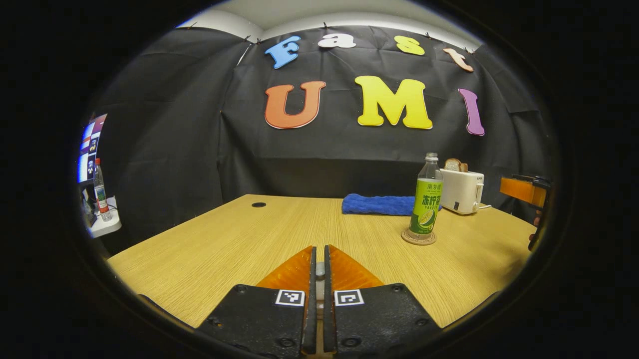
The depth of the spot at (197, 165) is six hundred ten millimetres.
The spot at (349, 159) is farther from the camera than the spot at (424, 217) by three hundred fifty-six millimetres.
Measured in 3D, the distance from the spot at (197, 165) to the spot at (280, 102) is five hundred thirty-five millimetres.
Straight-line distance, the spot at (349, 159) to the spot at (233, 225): four hundred ninety-two millimetres.
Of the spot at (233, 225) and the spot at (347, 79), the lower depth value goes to the spot at (233, 225).
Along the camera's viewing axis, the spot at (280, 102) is six hundred sixty-six millimetres out.
